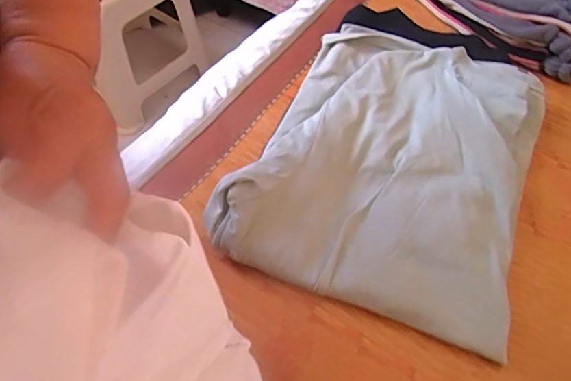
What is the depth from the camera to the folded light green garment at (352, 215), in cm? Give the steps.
Edge pixels: (207, 202), (510, 319)
True span across the line of sight ≈ 34.5 cm
Apparent span = sqrt((510 - 207)^2 + (319 - 202)^2) = 325 px
Focal length ≈ 470 px
Depth = focal length * true span / apparent span = 470 * 34.5 / 325 = 49.9 cm
